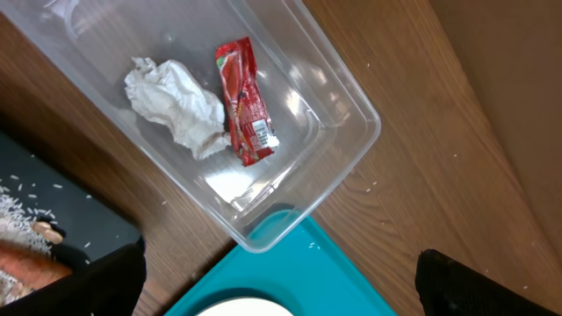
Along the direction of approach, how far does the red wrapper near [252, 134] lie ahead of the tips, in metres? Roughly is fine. approximately 0.24 metres
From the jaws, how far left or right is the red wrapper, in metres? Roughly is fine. 0.03 metres to the left
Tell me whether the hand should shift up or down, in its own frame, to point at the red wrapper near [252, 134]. down
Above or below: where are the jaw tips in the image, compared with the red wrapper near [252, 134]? below
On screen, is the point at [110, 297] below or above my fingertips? below
